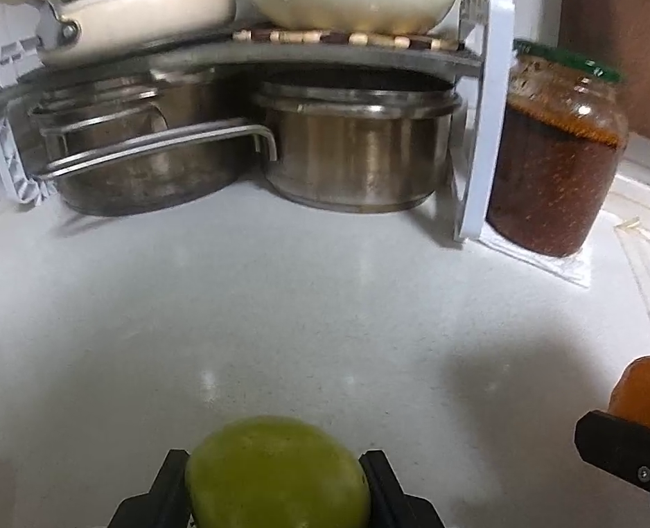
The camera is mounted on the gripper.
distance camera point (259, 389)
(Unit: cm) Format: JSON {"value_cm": 18.0}
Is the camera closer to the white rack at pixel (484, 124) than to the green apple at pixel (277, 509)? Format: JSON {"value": false}
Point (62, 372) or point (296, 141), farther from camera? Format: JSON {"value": "point (296, 141)"}
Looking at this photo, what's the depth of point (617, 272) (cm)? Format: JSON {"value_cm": 28.0}
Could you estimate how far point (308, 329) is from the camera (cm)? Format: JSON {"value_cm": 21.3}
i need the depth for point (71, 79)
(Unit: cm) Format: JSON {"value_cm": 25.3}
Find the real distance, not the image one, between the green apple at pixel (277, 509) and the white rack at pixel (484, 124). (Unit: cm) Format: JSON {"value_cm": 21.7}
